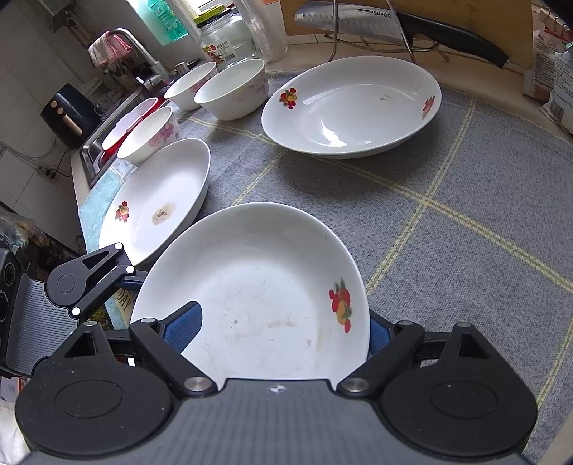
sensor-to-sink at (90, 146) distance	33.7 in.
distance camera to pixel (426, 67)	9.7 in.
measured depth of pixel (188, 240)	7.3 in.
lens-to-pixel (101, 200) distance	16.5 in.
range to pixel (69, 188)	57.0 in.
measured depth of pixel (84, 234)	15.4 in.
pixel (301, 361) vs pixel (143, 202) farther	Pixel (143, 202).
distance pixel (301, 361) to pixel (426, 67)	14.3 in.
